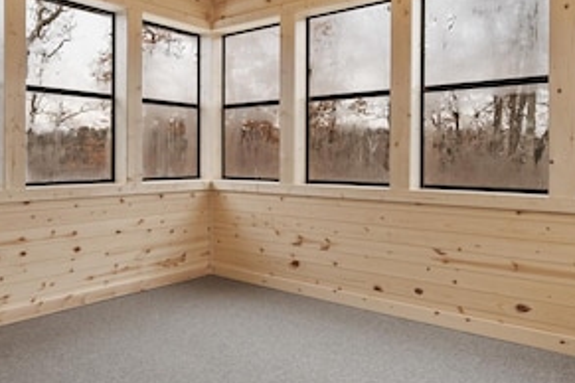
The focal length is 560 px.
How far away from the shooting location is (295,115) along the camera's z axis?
196 inches

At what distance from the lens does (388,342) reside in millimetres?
3833

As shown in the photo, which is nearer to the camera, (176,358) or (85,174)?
(176,358)

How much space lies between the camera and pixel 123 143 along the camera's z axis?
15.5 ft

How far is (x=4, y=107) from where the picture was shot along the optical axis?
12.3ft

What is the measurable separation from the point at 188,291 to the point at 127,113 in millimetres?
1653

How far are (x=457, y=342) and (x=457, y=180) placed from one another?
3.73ft

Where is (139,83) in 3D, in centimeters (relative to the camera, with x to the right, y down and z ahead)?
(-132, -96, 479)

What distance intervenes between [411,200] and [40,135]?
2.87 meters

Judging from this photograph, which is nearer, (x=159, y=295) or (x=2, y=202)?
(x=2, y=202)

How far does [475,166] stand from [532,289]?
892 mm

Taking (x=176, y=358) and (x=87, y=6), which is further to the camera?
(x=87, y=6)

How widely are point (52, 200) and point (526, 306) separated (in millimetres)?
3398

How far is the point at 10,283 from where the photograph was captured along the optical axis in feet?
12.7

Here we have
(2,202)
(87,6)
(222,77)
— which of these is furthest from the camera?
(222,77)

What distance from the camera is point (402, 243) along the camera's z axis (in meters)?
4.41

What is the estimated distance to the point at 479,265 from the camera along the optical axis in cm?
408

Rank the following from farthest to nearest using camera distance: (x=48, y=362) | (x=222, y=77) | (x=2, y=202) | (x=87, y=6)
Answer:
1. (x=222, y=77)
2. (x=87, y=6)
3. (x=2, y=202)
4. (x=48, y=362)

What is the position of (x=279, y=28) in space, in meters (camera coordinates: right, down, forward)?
(-0.09, -1.51, 5.09)

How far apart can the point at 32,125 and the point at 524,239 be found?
140 inches

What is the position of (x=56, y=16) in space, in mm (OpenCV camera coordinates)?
(-1854, -1400, 4211)

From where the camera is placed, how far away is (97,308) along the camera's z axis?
4.32 m

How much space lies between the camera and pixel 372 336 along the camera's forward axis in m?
3.94
